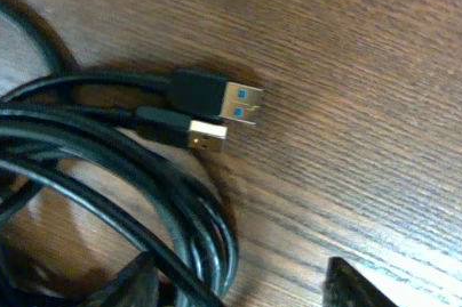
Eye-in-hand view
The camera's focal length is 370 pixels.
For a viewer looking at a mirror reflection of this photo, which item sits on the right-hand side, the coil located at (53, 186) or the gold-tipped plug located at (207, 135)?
the coil
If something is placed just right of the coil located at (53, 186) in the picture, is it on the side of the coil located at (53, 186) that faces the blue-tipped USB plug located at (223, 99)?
yes
